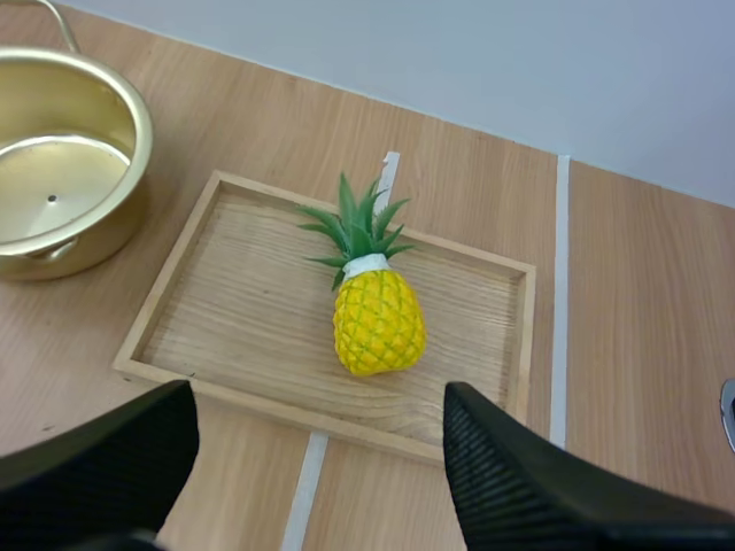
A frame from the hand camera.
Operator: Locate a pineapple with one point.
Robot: (378, 321)
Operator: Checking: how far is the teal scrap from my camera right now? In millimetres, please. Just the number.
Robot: Not in the image.
